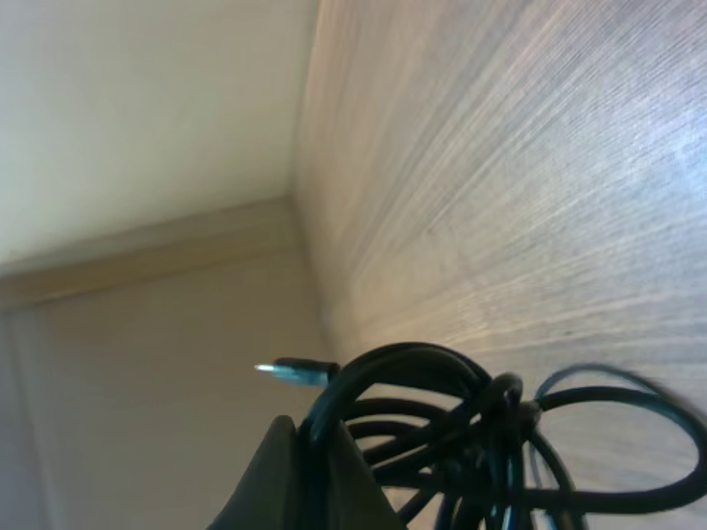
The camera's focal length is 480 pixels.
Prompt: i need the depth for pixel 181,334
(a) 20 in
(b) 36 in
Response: b

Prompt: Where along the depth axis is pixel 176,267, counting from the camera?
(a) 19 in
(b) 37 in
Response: b

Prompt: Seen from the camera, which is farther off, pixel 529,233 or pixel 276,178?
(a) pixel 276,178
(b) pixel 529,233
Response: a

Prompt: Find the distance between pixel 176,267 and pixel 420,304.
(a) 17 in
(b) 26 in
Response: b

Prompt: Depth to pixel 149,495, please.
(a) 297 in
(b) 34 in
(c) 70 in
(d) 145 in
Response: b

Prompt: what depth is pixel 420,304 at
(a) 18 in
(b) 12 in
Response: a

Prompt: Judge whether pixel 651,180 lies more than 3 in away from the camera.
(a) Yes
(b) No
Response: a

